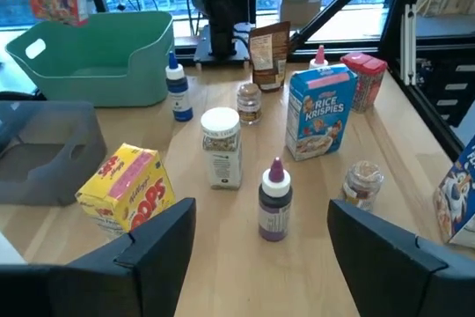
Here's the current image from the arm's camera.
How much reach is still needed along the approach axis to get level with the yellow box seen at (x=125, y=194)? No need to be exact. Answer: ~13 centimetres
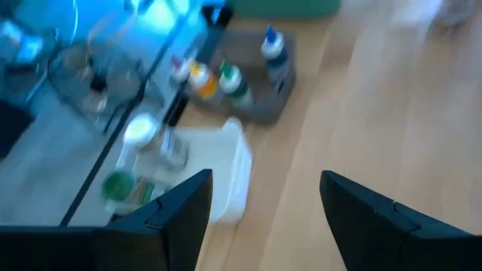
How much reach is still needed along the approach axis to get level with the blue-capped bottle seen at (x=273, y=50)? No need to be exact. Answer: ~29 centimetres
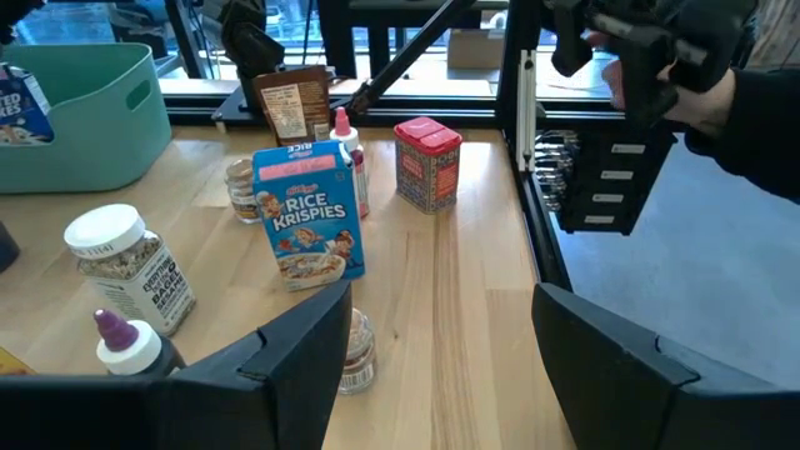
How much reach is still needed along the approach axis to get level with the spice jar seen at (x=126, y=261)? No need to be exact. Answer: ~16 centimetres
